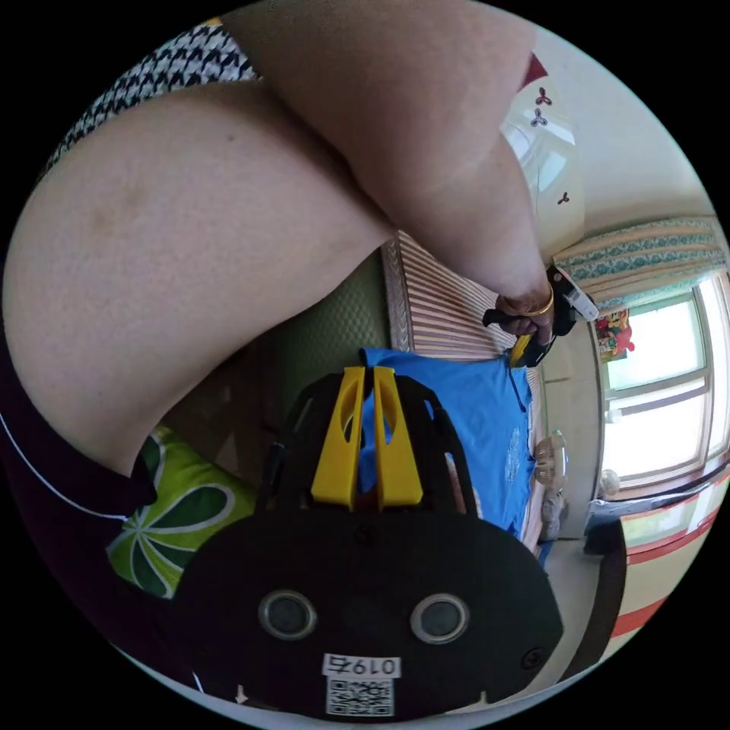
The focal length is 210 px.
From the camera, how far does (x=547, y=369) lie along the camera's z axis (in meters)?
1.872
